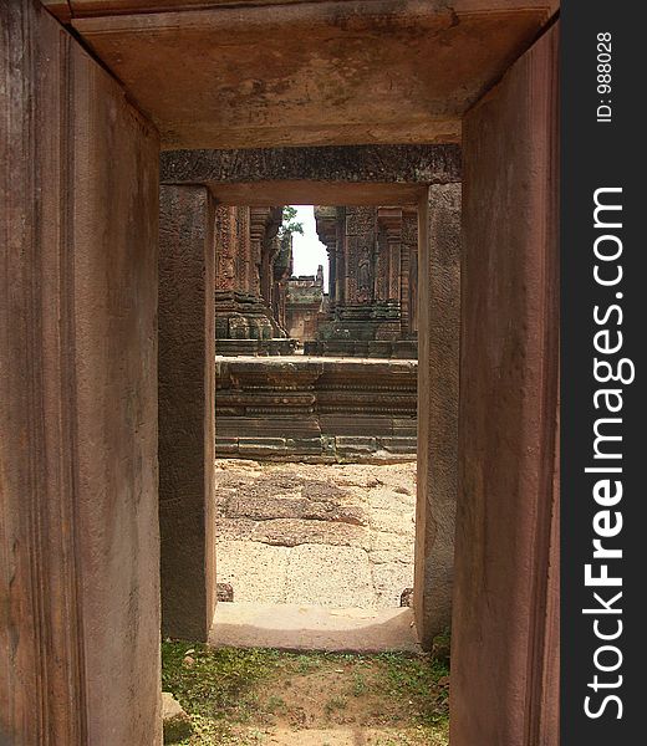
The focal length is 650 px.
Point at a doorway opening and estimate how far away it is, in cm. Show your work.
Location: (319, 428)
Endpoints: (315, 648), (319, 208)
Apparent span = √((319 − 315)² + (648 − 208)²) = 440 px
Real span ≈ 178.0 cm
Depth = focal length × real span / apparent span = 650 × 178.0 / 440 = 263.0 cm
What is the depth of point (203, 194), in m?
1.158
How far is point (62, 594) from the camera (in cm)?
63.6
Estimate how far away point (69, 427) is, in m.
0.633
